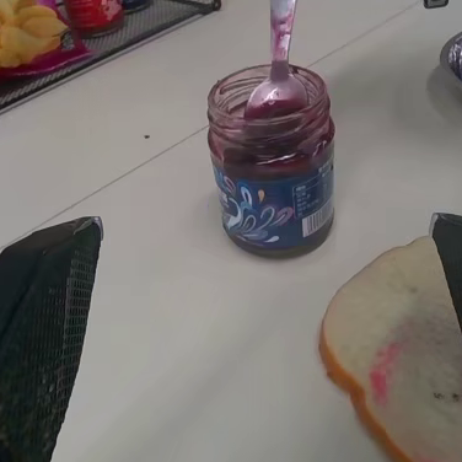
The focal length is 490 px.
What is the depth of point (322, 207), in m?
0.235
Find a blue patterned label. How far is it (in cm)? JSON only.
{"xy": [266, 207], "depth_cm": 22.3}
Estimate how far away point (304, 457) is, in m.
0.177
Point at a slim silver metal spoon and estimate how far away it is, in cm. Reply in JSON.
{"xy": [278, 33], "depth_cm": 22.0}
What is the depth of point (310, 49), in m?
0.431
